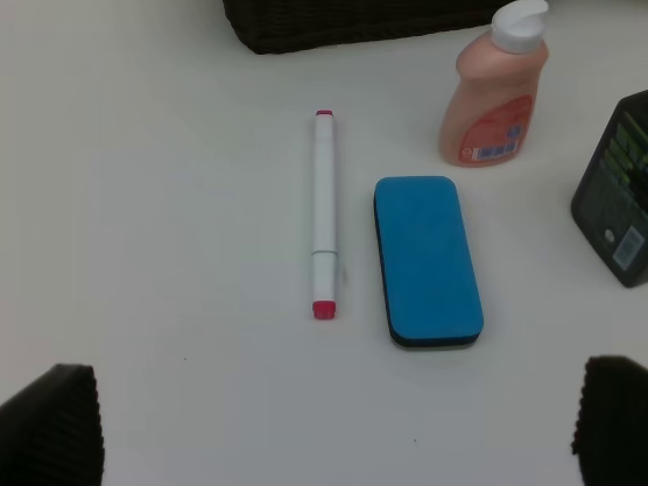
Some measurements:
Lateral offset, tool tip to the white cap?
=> Right: 10.9 cm
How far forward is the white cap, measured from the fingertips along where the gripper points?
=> Approx. 30.2 cm
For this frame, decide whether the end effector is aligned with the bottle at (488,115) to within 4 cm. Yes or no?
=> No
